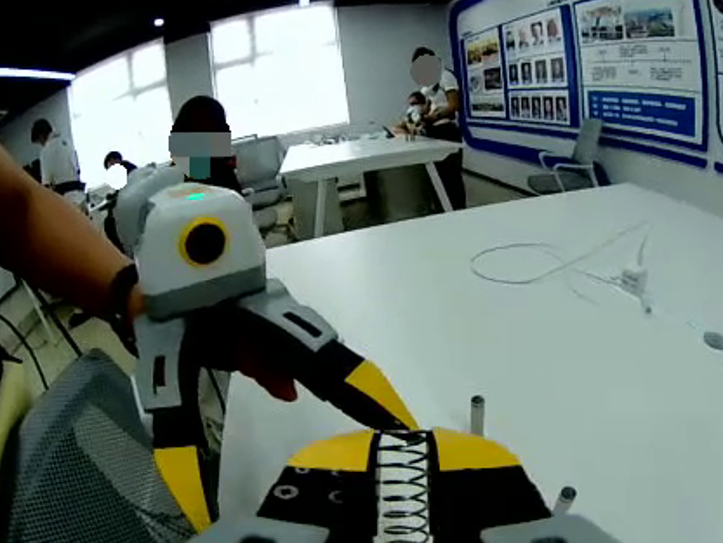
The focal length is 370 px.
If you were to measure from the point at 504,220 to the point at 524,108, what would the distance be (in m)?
3.019

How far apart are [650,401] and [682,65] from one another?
7.549 ft

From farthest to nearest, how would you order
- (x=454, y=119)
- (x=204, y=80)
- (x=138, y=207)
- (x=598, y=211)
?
(x=204, y=80) > (x=454, y=119) > (x=598, y=211) > (x=138, y=207)

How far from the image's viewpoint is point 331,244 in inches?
32.29

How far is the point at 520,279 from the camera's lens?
1.788 ft

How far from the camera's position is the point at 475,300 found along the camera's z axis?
20.35 inches

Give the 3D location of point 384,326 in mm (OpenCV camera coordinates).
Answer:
(31, 75, 497)

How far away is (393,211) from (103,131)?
168.19 inches

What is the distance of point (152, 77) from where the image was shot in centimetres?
383.1

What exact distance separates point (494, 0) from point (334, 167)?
2.837m

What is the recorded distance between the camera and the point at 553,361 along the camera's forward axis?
36.6 centimetres

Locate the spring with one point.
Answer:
(402,496)

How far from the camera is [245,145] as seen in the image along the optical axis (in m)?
3.322

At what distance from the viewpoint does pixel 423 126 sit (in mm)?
2699

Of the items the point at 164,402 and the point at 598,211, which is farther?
the point at 598,211

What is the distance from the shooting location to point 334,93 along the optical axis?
426.4 centimetres

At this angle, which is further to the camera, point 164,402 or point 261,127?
point 261,127

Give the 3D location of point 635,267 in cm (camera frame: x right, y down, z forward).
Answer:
(40.3, -0.3, 43.2)
